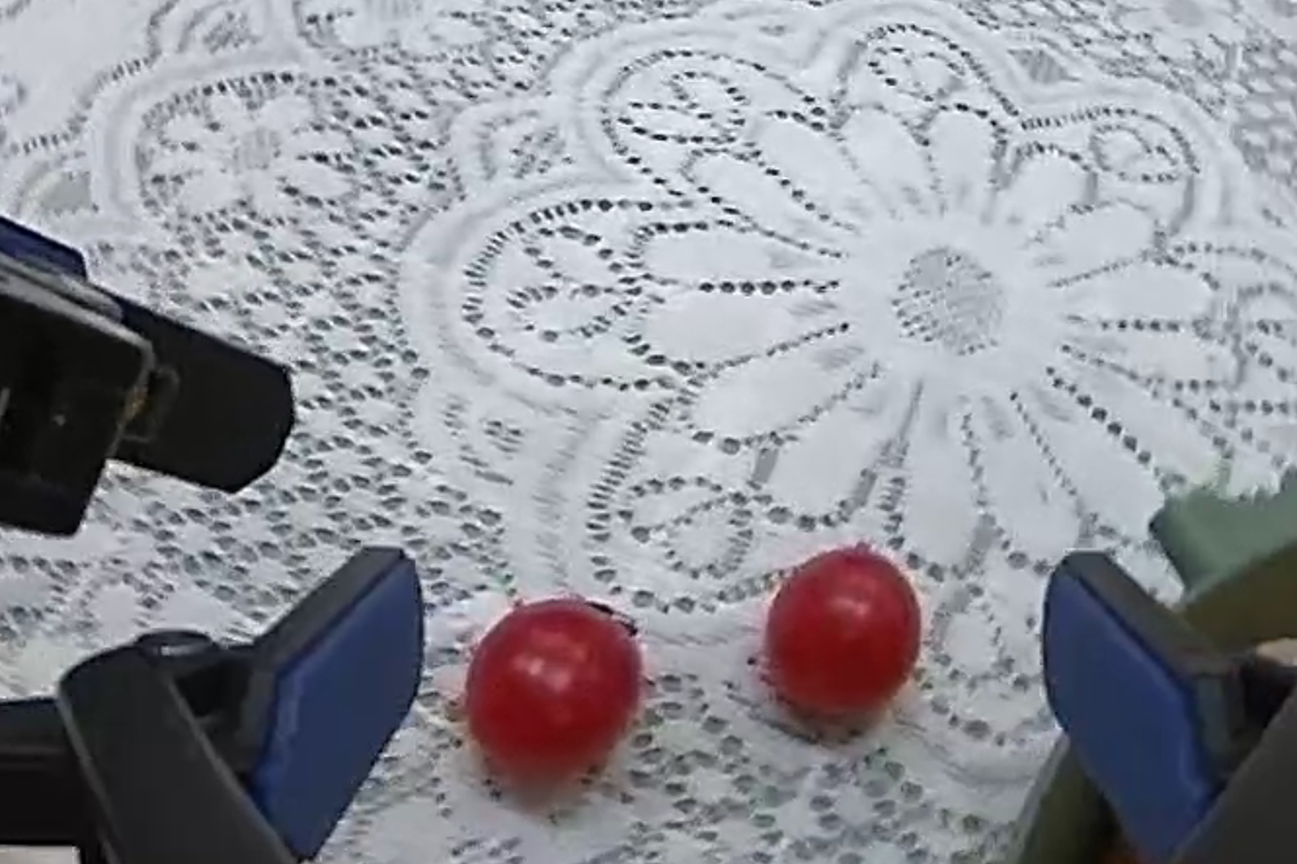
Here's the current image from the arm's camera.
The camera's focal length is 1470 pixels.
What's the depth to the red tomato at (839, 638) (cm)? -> 26.4 cm
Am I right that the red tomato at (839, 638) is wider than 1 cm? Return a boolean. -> True
